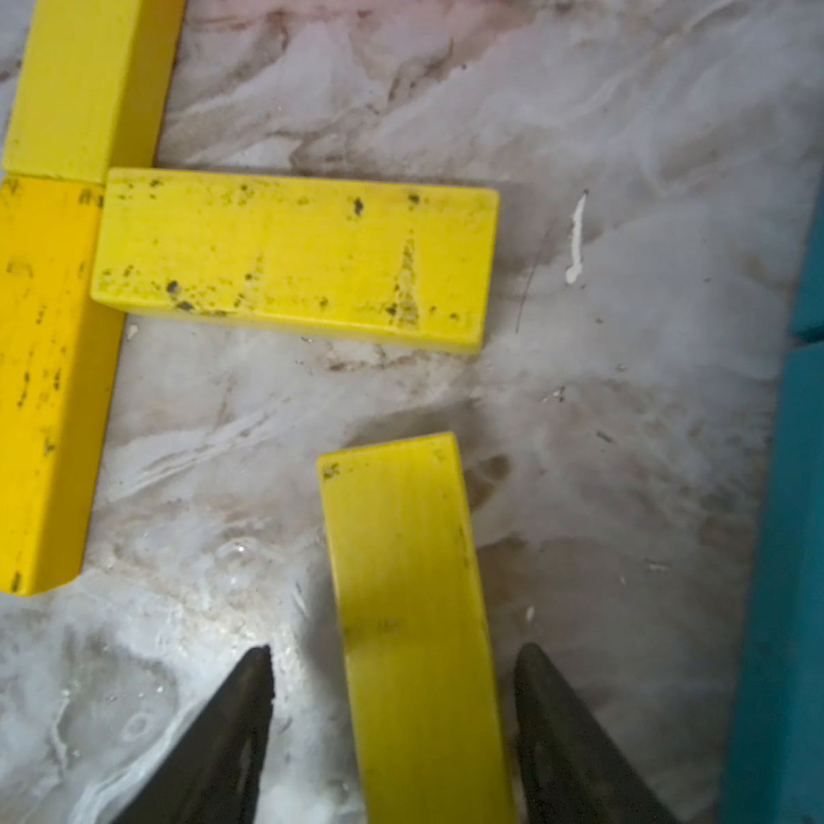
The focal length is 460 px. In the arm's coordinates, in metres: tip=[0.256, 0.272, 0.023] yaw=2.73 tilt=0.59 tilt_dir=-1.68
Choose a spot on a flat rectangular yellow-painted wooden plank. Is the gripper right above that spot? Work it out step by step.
Flat rectangular yellow-painted wooden plank: at (409, 605)
Where the gripper would land: (397, 672)
Gap right in the image ≈ 0.004 m
Gap up in the image ≈ 0.015 m
Image right, in the arm's axes = (cos(yaw), sin(yaw)) = (cos(2.73), sin(2.73)) = (-0.916, 0.400)
Image up, in the arm's axes = (-sin(yaw), cos(yaw)) = (-0.400, -0.916)
Move = gap right × image right + gap up × image up = 0.004 × (-0.916, 0.400) + 0.015 × (-0.400, -0.916) = (-0.010, -0.012) m
Target = tip + move = (0.256, 0.272) + (-0.010, -0.012) = (0.246, 0.260) m
Length of the move = √((-0.010)² + (-0.012)²) = 0.016 m
Lined up (within 0.02 m)? 0.016 < 0.02, so yes
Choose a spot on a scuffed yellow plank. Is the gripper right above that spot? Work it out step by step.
Scuffed yellow plank: at (296, 255)
Where the gripper would land: (397, 672)
Gap right in the image ≈ -0.020 m
Gap up in the image ≈ 0.081 m
Image right, in the arm's axes = (cos(yaw), sin(yaw)) = (cos(2.73), sin(2.73)) = (-0.916, 0.400)
Image up, in the arm's axes = (-sin(yaw), cos(yaw)) = (-0.400, -0.916)
Move = gap right × image right + gap up × image up = -0.020 × (-0.916, 0.400) + 0.081 × (-0.400, -0.916) = (-0.014, -0.082) m
Target = tip + move = (0.256, 0.272) + (-0.014, -0.082) = (0.242, 0.190) m
Length of the move = √((-0.014)² + (-0.082)²) = 0.083 m
Lined up (within 0.02 m)? 0.083 ≥ 0.02, so no
